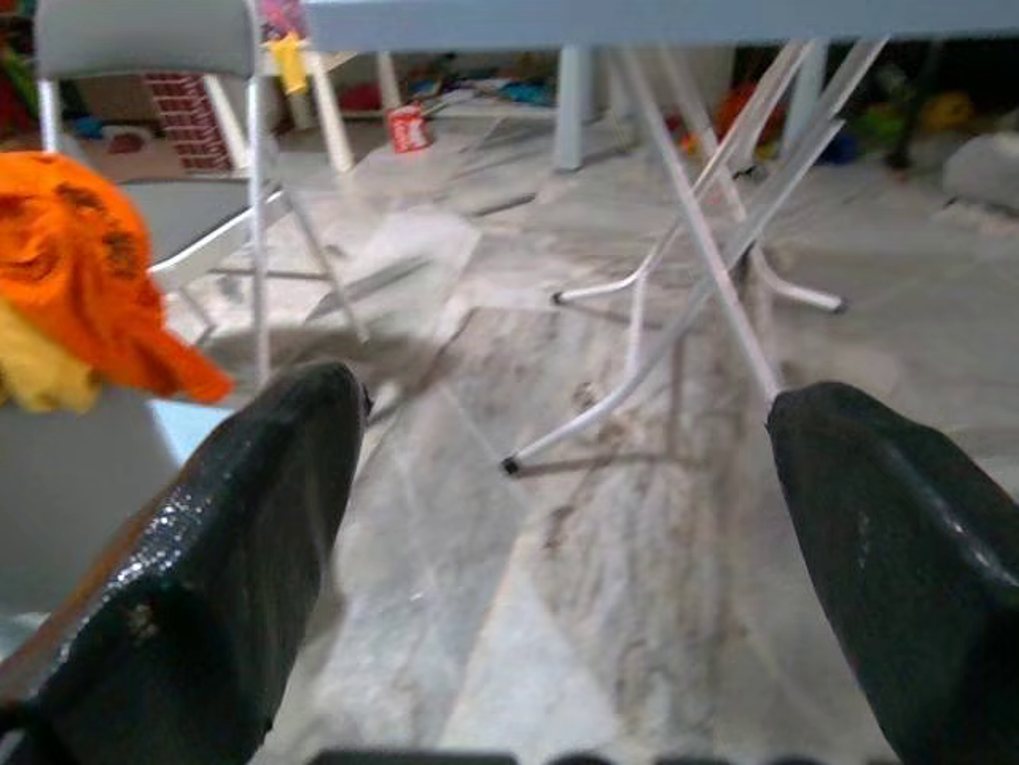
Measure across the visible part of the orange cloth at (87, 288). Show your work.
Actual size ≈ 21.7 cm
Edge pixels: (14, 153), (142, 388)
Size in the image = √((142 - 14)² + (388 - 153)²) = 268 px
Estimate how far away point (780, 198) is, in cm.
77.0
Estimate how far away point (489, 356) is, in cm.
132.3
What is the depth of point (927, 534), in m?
0.07
